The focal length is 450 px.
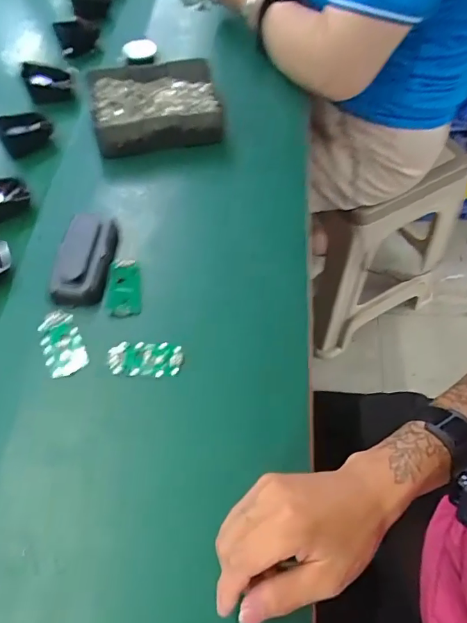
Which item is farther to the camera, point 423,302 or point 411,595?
point 423,302

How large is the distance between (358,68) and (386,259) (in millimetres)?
701

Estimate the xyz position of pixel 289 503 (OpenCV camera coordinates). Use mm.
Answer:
(36, 123, 288)

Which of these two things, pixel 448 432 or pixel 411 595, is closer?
pixel 448 432

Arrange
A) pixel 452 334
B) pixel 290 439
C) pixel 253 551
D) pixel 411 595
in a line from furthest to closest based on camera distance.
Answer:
pixel 452 334 → pixel 290 439 → pixel 411 595 → pixel 253 551

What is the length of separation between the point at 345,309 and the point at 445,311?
39.7 centimetres

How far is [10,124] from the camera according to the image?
554 millimetres

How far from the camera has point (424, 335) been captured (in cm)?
125.1

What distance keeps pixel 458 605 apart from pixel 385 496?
8.36 inches

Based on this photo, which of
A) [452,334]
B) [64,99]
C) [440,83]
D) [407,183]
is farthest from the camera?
[452,334]

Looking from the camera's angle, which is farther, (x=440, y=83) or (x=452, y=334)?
(x=452, y=334)

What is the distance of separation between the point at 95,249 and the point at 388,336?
3.291 ft

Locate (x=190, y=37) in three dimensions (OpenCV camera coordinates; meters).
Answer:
(-0.071, -0.455, 0.746)

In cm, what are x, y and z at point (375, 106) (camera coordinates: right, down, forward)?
(21.3, -30.7, 67.4)

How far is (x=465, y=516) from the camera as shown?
1.104ft

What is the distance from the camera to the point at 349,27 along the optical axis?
0.645m

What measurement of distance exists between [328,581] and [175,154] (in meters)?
0.479

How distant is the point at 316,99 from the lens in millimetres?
703

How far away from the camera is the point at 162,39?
0.745 meters

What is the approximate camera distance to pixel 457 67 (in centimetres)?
68.6

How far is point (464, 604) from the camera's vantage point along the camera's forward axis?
42.8 cm

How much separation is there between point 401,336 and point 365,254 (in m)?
0.416

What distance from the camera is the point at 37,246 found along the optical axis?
1.663ft
